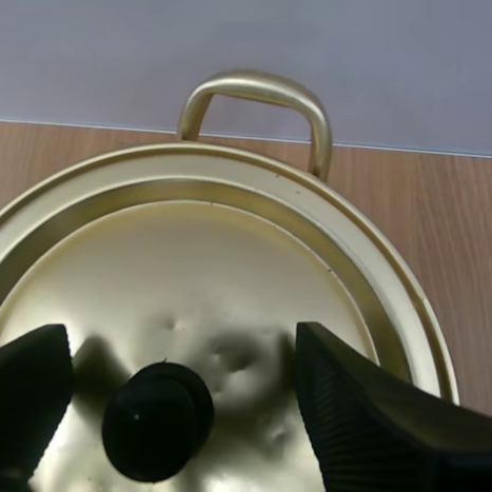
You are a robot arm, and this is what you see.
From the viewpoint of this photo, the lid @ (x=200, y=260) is 13 cm away.
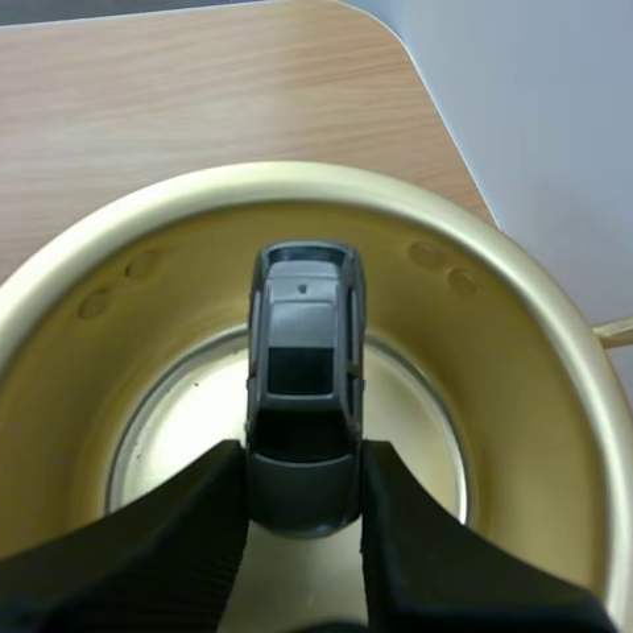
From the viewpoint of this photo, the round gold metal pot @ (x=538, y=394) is 14 cm away.
